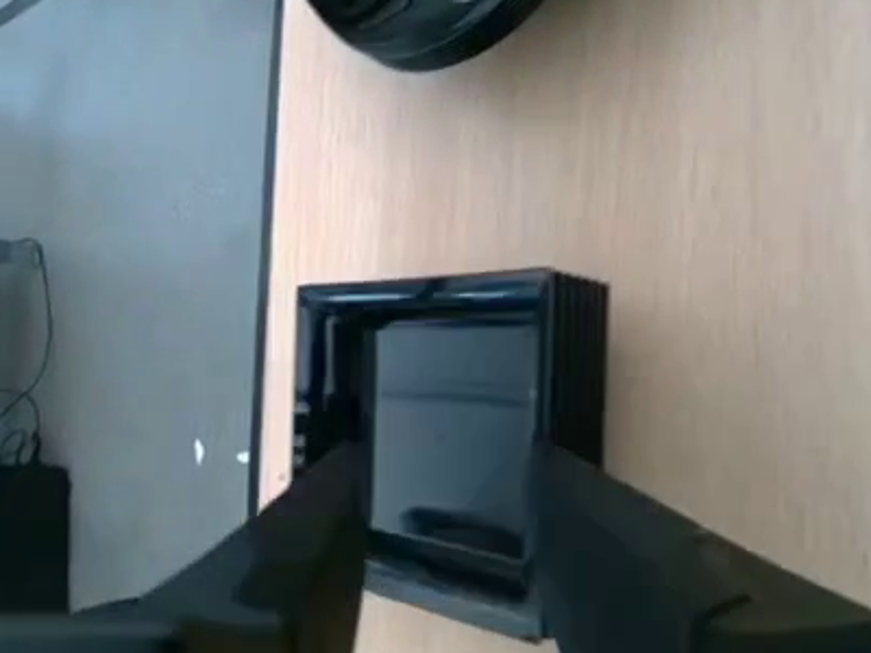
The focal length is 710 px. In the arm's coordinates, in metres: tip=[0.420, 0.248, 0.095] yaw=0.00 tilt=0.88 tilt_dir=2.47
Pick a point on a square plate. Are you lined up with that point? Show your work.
Square plate: at (451, 442)
Spot straight below the gripper: (513, 479)
Error right in the picture ~ -0.012 m
Error up in the picture ~ 0.006 m
Picture right, in the arm's axes = (cos(yaw), sin(yaw)) = (cos(0.00), sin(0.00)) = (1.000, 0.000)
Picture up, in the arm's axes = (-sin(yaw), cos(yaw)) = (0.000, 1.000)
Move = error right * picture right + error up * picture up = -0.012 * (1.000, 0.000) + 0.006 * (0.000, 1.000) = (-0.012, 0.006) m
Goal = tip + move = (0.420, 0.248) + (-0.012, 0.006) = (0.408, 0.254) m
Distance to move = sqrt((-0.012)**2 + 0.006**2) = 0.013 m
Lined up (within 0.02 m)? 0.013 < 0.02, so yes
